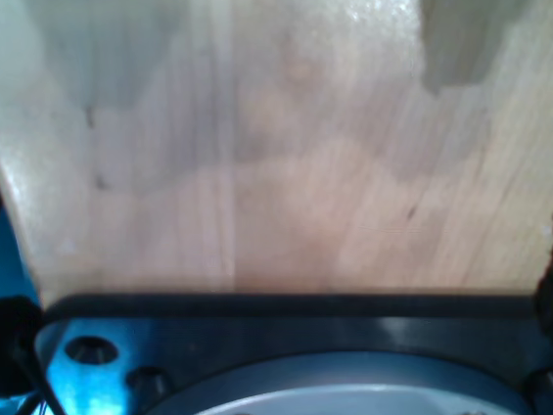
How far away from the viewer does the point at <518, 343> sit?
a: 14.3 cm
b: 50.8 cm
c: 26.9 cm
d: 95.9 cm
a
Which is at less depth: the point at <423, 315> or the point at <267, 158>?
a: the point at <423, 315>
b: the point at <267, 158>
b
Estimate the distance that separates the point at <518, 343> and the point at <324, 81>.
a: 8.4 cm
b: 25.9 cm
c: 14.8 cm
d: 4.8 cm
a
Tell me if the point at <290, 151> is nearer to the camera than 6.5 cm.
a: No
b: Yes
a
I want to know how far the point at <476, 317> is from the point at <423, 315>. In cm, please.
1.2 cm.
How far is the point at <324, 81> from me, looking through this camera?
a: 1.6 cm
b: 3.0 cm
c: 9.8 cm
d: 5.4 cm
c
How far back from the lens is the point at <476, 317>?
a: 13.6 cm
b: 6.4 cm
a
